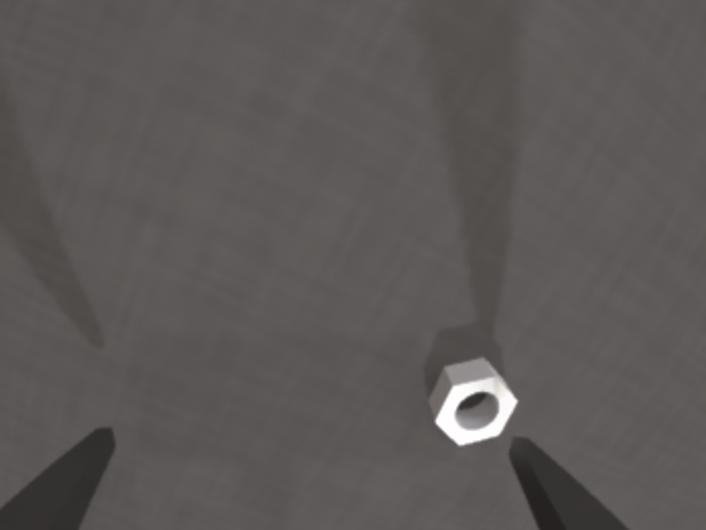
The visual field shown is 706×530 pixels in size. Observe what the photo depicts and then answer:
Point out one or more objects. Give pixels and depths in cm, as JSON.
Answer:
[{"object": "nut", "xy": [477, 415], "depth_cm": 13.4}]

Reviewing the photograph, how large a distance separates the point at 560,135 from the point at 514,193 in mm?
19

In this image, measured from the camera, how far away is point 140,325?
4.79 inches

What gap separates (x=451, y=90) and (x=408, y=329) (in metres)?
0.06

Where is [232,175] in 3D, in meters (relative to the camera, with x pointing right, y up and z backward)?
(-0.027, 0.020, -0.112)

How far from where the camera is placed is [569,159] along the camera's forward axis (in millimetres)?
117

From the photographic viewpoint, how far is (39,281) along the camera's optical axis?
0.12 metres

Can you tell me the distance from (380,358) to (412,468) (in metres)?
0.04

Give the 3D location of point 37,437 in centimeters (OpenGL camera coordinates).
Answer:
(-9.7, -5.2, -13.1)

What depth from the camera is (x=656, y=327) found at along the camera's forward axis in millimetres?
136

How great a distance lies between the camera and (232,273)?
0.391 feet

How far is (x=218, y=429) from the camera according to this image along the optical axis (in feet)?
0.44

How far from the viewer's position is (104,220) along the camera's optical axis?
0.367 ft

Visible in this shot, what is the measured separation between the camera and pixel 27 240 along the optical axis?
11.1 centimetres
